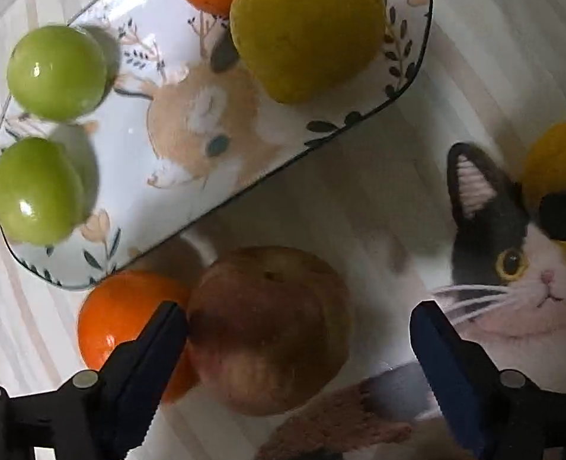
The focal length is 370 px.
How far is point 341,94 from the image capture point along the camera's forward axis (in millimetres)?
151

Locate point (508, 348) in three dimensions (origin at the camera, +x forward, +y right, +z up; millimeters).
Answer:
(148, 110, -60)

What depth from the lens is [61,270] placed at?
16.9 centimetres

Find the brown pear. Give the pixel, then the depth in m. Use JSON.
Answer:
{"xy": [269, 329], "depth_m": 0.102}

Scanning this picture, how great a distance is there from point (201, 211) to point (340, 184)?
6.4 centimetres

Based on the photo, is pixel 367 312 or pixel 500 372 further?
pixel 367 312

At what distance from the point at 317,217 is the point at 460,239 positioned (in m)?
0.068

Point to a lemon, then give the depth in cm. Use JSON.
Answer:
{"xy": [307, 24], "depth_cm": 10.8}

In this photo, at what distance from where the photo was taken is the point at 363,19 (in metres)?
0.110

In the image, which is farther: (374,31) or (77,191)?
(77,191)

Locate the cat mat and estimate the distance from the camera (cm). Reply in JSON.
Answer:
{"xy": [502, 279], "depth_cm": 15.0}

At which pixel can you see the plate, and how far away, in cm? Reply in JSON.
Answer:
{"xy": [176, 184], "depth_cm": 17.2}

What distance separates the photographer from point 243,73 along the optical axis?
0.169 meters

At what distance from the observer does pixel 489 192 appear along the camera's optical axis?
153 millimetres

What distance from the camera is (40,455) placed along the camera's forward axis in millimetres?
204

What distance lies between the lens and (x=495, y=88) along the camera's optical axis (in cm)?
15.2

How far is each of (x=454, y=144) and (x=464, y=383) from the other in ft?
0.394

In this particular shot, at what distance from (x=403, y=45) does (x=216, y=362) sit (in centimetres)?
14.7

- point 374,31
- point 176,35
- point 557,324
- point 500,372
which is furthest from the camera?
point 176,35

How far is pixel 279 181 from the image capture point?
0.564ft

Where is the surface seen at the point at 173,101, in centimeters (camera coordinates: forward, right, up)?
(17.6, -5.8, 6.7)
